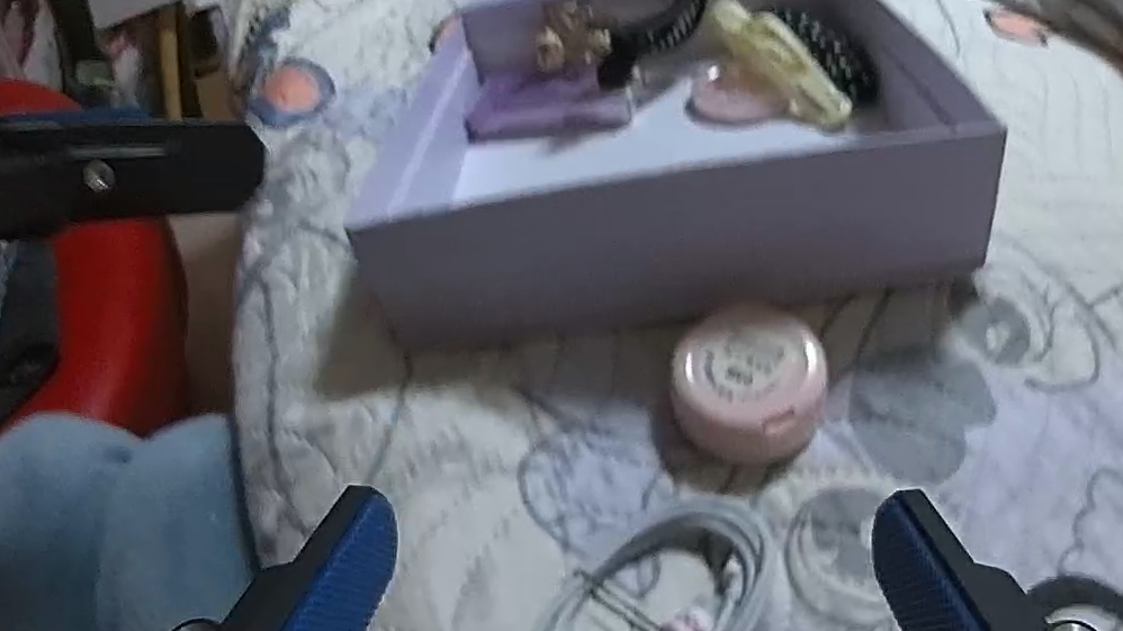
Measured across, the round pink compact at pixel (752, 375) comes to 1.8 inches.
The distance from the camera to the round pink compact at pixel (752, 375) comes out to 8.1 inches.
